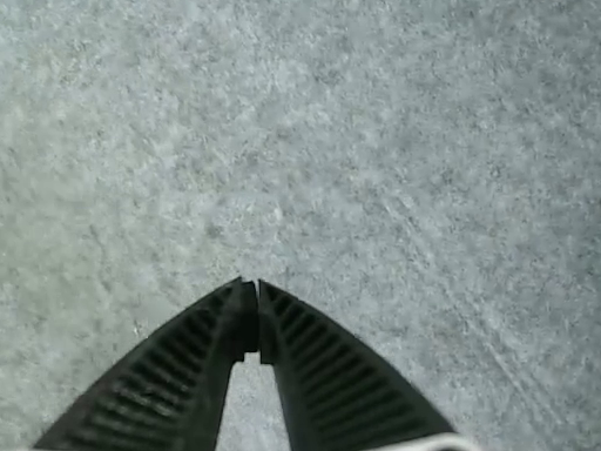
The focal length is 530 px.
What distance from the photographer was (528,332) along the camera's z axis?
24.0 centimetres

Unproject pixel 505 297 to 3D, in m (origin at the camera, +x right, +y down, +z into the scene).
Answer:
(0.092, 0.032, 0.242)

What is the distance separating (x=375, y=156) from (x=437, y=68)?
4.8cm

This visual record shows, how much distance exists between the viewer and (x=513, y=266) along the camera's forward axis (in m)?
0.24

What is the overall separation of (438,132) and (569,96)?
55 mm

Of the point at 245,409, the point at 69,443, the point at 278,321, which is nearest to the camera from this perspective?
the point at 69,443

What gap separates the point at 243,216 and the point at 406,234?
8.4 centimetres

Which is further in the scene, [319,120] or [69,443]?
[319,120]

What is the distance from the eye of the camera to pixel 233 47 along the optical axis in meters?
0.27

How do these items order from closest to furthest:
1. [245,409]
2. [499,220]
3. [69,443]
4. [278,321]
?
[69,443] < [278,321] < [499,220] < [245,409]

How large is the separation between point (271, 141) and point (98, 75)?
4.32 inches

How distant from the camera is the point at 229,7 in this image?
26.9 centimetres

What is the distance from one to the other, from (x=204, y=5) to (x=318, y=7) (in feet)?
0.20

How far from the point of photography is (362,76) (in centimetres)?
25.2

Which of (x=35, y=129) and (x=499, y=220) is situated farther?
(x=35, y=129)

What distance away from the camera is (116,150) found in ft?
0.97

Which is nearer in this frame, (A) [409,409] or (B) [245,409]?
(A) [409,409]

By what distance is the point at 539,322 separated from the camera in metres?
0.24

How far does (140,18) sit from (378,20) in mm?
128

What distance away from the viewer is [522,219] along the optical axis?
0.24 m

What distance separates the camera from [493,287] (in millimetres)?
243

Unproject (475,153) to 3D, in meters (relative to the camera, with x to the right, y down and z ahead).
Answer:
(0.078, -0.032, 0.240)

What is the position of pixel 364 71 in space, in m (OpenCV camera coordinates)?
(0.030, -0.073, 0.252)
